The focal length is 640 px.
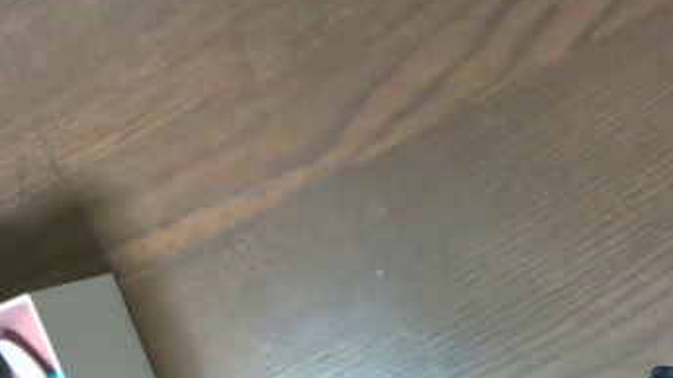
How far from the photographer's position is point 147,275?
39.0 cm

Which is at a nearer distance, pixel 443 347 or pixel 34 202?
pixel 443 347

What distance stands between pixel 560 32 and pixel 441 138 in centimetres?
9.1

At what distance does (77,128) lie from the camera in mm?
398

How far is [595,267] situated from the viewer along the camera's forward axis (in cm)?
36.0

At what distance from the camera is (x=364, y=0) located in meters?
0.379

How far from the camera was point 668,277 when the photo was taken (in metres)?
0.355

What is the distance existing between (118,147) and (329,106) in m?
0.135

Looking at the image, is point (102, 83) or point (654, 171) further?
point (102, 83)

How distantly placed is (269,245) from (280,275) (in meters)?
0.019

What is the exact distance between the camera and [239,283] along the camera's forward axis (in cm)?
38.3

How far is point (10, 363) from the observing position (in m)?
0.394

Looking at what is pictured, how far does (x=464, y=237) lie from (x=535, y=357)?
0.254ft

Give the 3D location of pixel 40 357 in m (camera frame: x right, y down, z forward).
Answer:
(-0.185, 0.105, 0.392)

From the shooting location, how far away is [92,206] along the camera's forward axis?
396mm

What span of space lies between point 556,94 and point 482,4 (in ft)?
0.222

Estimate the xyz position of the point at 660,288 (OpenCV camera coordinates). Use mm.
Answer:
(179, 55, 355)

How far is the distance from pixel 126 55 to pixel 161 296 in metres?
0.152

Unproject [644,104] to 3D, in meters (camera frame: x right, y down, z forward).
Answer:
(0.173, -0.047, 0.359)

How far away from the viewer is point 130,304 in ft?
1.282
